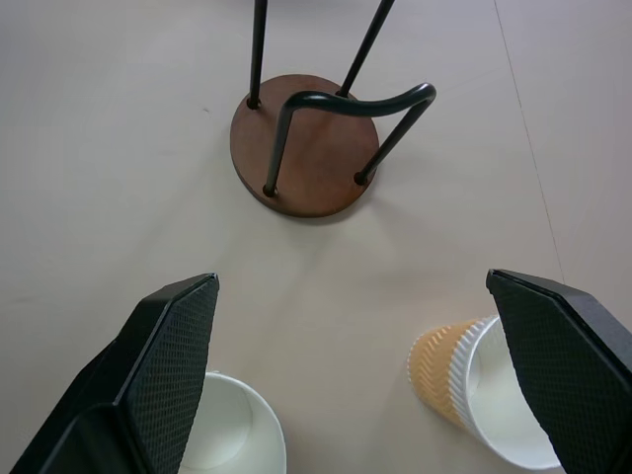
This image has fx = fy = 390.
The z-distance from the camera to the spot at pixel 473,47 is 338 millimeters.
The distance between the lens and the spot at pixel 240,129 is 265 millimeters.
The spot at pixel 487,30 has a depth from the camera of 347 millimeters.
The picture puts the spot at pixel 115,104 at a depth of 251 millimeters.
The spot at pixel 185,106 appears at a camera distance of 261 millimeters.
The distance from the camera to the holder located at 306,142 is 274 millimeters.
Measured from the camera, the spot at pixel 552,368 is 75 millimeters away.
